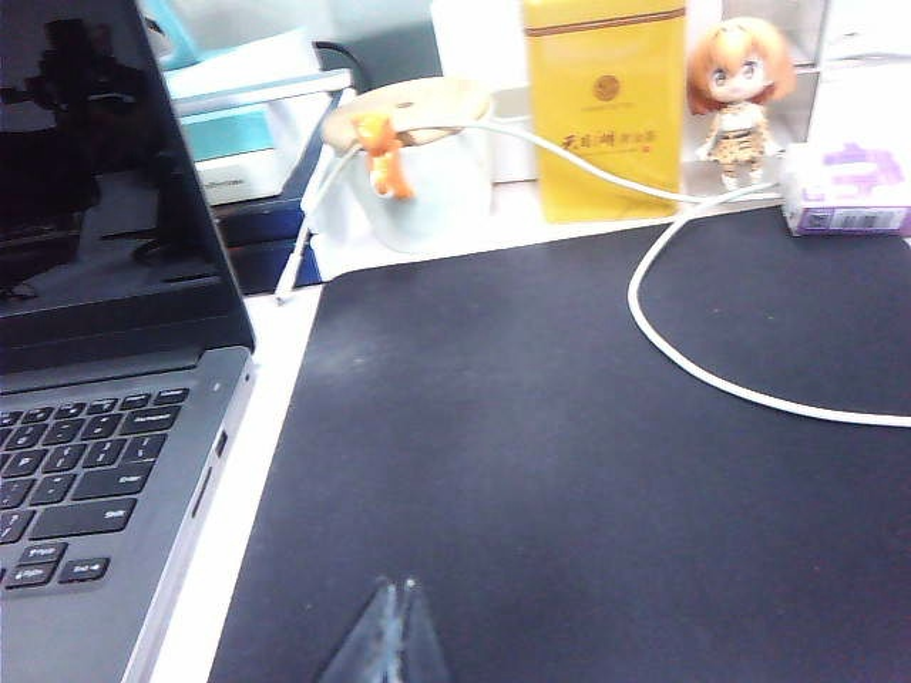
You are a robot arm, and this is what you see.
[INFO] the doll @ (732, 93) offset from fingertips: right 152 mm, up 9 mm and forward 322 mm
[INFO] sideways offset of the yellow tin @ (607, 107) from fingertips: right 83 mm
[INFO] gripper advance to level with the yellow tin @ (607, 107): 319 mm
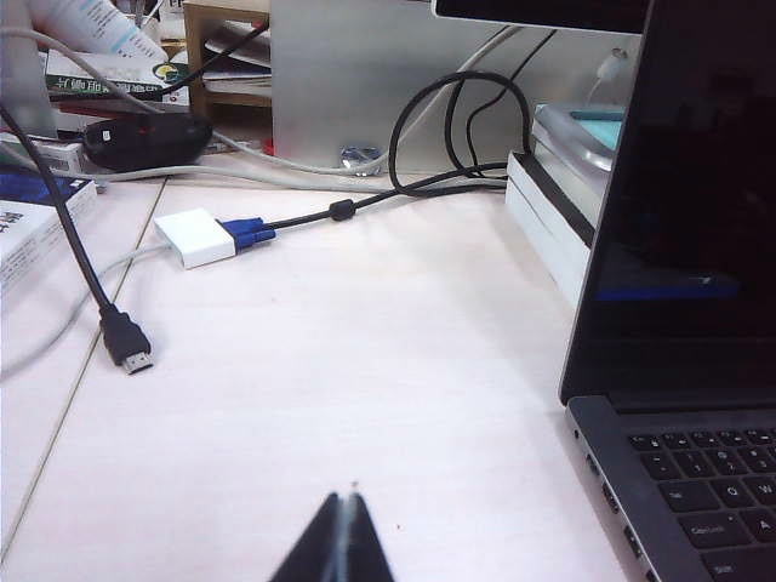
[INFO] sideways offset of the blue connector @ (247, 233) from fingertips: left 108 mm
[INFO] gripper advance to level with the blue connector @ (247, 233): 320 mm
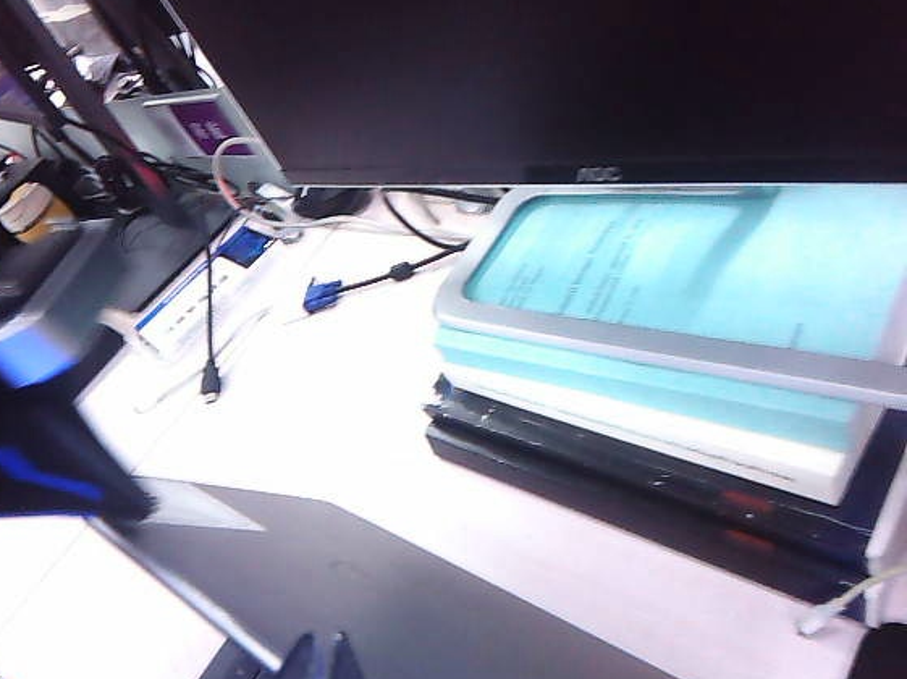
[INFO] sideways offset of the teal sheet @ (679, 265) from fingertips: right 167 mm
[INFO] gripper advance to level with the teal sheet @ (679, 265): 339 mm
